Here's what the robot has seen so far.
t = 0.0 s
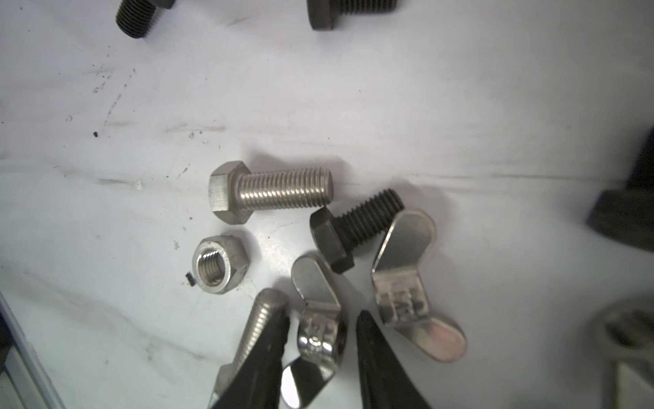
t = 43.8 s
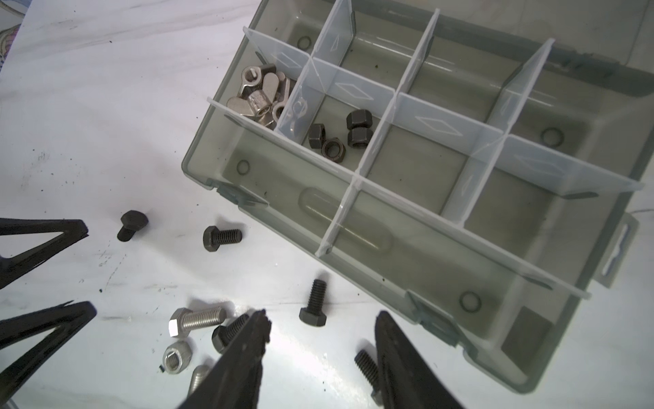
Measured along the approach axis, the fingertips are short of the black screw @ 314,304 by 0.078 metres.
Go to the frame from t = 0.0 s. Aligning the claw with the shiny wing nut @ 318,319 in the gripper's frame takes 0.001 metres right and 0.005 metres up.
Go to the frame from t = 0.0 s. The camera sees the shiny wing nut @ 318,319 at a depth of 0.091 metres.
